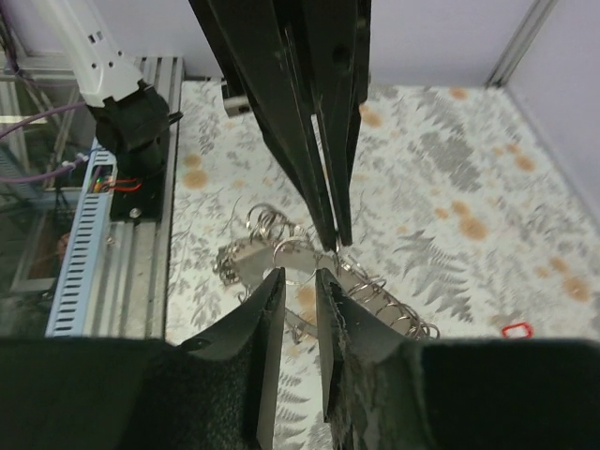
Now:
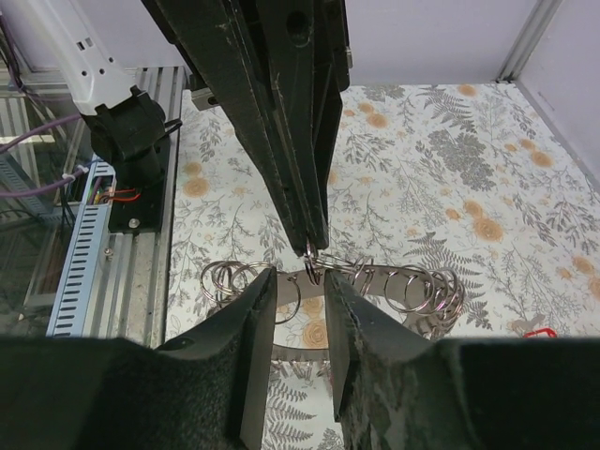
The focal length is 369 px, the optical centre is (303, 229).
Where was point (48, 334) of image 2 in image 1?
[51, 319]
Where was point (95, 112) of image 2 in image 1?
[102, 104]
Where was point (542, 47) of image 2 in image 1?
[530, 55]
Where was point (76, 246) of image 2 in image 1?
[77, 233]
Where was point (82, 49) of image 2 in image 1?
[93, 42]
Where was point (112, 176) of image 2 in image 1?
[112, 166]
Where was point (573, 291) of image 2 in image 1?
[548, 288]
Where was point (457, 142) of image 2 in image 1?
[446, 145]
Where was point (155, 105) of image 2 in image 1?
[160, 99]
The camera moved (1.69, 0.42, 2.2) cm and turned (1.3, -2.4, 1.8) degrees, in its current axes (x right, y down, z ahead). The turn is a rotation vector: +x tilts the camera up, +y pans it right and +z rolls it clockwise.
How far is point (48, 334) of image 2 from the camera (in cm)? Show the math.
In image 1: (51, 319)
Lens distortion: small
Without the rotation = (51, 319) rotated by (-1.3, 2.4, -1.8) degrees = (75, 333)
Disparity in x = 75 − 48 = 27 px
Pixels from centre = 75 − 303 = -228 px
Depth = (focal length × move right − pixels from centre × move ahead) ÷ disparity = (369 × 1.69 − (-228) × 2.2) ÷ 27 = (623.61 − (-501.6)) ÷ 27 = 1125.21 ÷ 27 = 41.7 cm
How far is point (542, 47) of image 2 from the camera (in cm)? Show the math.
In image 1: (530, 55)
Lens distortion: small
Without the rotation = (530, 55) rotated by (-1.3, 2.4, -1.8) degrees = (544, 53)
Disparity in y = 53 − 47 = 6 px, too small to triangulate
Depth by eye ≈ 75.7 cm
